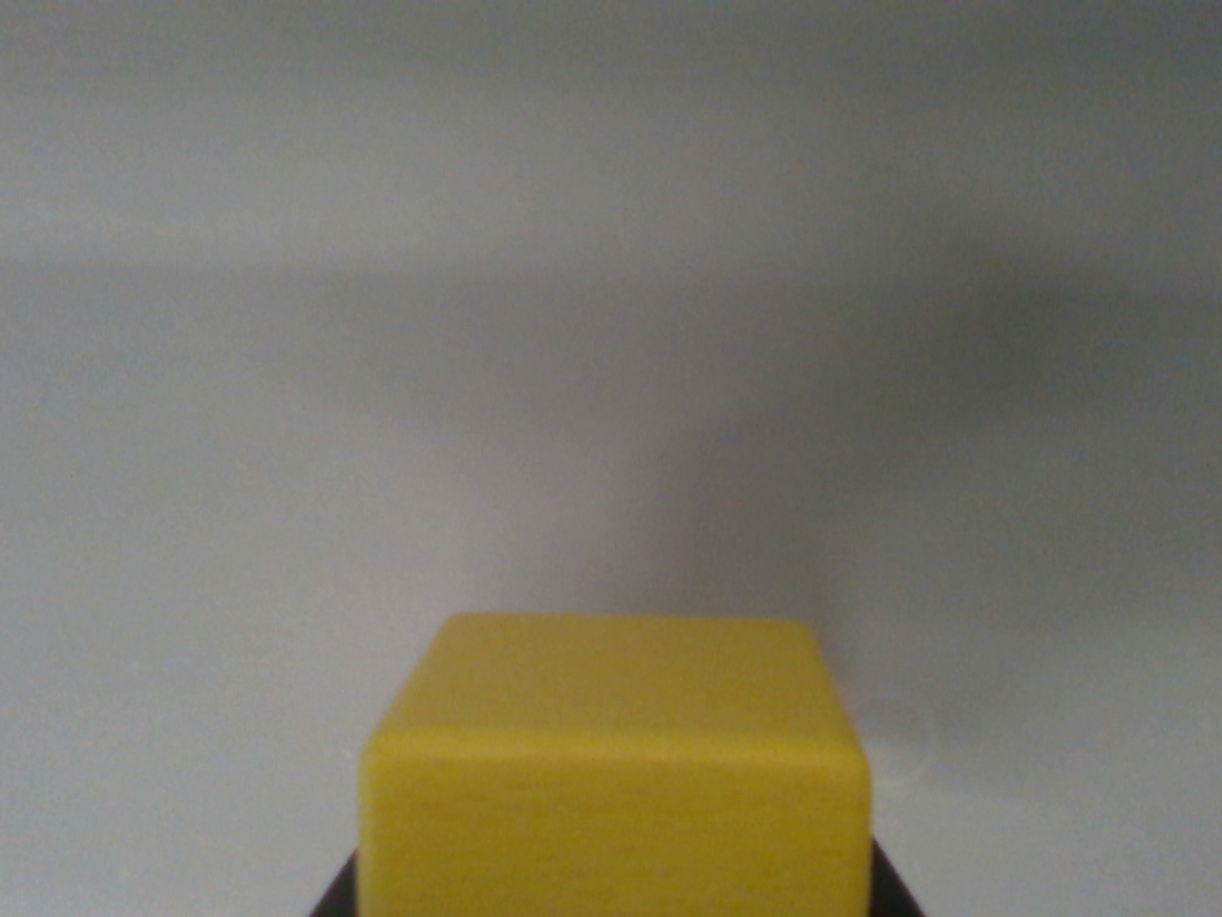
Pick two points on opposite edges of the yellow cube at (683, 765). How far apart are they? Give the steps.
Real span ≈ 4.2 cm
Edge pixels: (361, 765), (865, 765)
Apparent span = 865 - 361 = 504 px
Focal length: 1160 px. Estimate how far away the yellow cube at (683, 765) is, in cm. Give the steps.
Distance = focal length · real span / apparent span = 1160 · 4.2 / 504 = 9.7 cm
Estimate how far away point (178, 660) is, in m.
0.18
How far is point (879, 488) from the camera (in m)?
0.16
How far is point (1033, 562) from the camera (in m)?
0.16
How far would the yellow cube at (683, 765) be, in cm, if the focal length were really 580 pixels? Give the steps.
Distance = focal length · real span / apparent span = 580 · 4.2 / 504 = 4.8 cm
